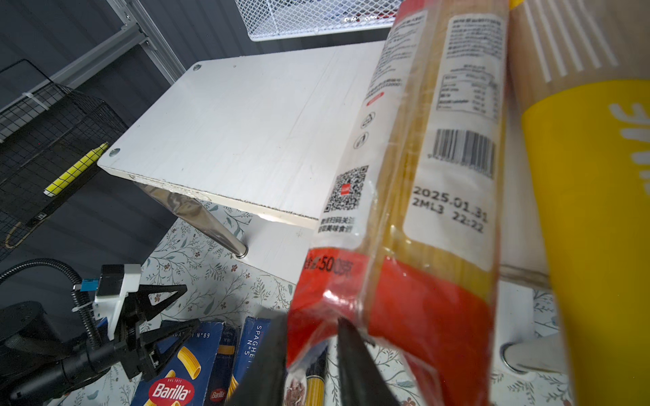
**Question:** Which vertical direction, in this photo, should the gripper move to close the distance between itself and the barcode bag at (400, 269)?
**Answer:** up

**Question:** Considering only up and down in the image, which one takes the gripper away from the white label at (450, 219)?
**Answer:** down

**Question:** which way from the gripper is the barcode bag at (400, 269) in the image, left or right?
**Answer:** right

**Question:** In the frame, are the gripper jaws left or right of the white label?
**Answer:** left

